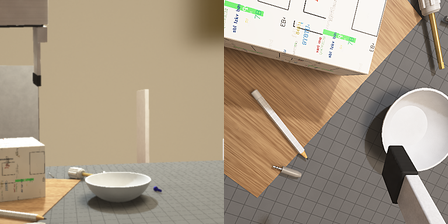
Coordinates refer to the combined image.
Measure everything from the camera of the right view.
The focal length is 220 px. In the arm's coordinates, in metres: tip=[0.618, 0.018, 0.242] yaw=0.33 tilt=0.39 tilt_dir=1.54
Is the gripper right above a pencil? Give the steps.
Pencil: at (278, 123)
Going straight down, the gripper lands at: (283, 107)
Offset right in the picture ≈ -0.006 m
Offset up in the picture ≈ -0.020 m
Picture right, in the arm's axes = (cos(yaw), sin(yaw)) = (cos(0.33), sin(0.33)) = (0.946, 0.324)
Picture up, in the arm's axes = (-sin(yaw), cos(yaw)) = (-0.324, 0.946)
Move = offset right × picture right + offset up × picture up = -0.006 × (0.946, 0.324) + (-0.020) × (-0.324, 0.946) = (0.001, -0.021) m
New position = tip + move = (0.618, 0.018) + (0.001, -0.021) = (0.619, -0.003) m
Length of the move = √(0.001² + (-0.021)²) = 0.021 m
Lined up (within 0.02 m)? 0.021 ≥ 0.02, so no
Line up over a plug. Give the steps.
Plug: at (288, 171)
Going straight down, the gripper lands at: (283, 107)
Offset right in the picture ≈ 0.009 m
Offset up in the picture ≈ -0.092 m
Picture right, in the arm's axes = (cos(yaw), sin(yaw)) = (cos(0.33), sin(0.33)) = (0.946, 0.324)
Picture up, in the arm's axes = (-sin(yaw), cos(yaw)) = (-0.324, 0.946)
Move = offset right × picture right + offset up × picture up = 0.009 × (0.946, 0.324) + (-0.092) × (-0.324, 0.946) = (0.038, -0.084) m
New position = tip + move = (0.618, 0.018) + (0.038, -0.084) = (0.656, -0.066) m
Length of the move = √(0.038² + (-0.084)²) = 0.092 m
Lined up before moving (within 0.02 m)? 0.092 ≥ 0.02, so no
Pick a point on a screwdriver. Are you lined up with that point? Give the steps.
Screwdriver: at (430, 10)
Going straight down, the gripper lands at: (283, 107)
Offset right in the picture ≈ 0.202 m
Offset up in the picture ≈ 0.141 m
Picture right, in the arm's axes = (cos(yaw), sin(yaw)) = (cos(0.33), sin(0.33)) = (0.946, 0.324)
Picture up, in the arm's axes = (-sin(yaw), cos(yaw)) = (-0.324, 0.946)
Move = offset right × picture right + offset up × picture up = 0.202 × (0.946, 0.324) + 0.141 × (-0.324, 0.946) = (0.145, 0.199) m
New position = tip + move = (0.618, 0.018) + (0.145, 0.199) = (0.763, 0.217) m
Length of the move = √(0.145² + 0.199²) = 0.246 m
Lined up (within 0.02 m)? 0.246 ≥ 0.02, so no
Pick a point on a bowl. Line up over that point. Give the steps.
Bowl: at (422, 126)
Going straight down, the gripper lands at: (283, 107)
Offset right in the picture ≈ 0.221 m
Offset up in the picture ≈ -0.029 m
Picture right, in the arm's axes = (cos(yaw), sin(yaw)) = (cos(0.33), sin(0.33)) = (0.946, 0.324)
Picture up, in the arm's axes = (-sin(yaw), cos(yaw)) = (-0.324, 0.946)
Move = offset right × picture right + offset up × picture up = 0.221 × (0.946, 0.324) + (-0.029) × (-0.324, 0.946) = (0.218, 0.044) m
New position = tip + move = (0.618, 0.018) + (0.218, 0.044) = (0.836, 0.062) m
Length of the move = √(0.218² + 0.044²) = 0.222 m
Lined up before moving (within 0.02 m)? 0.222 ≥ 0.02, so no
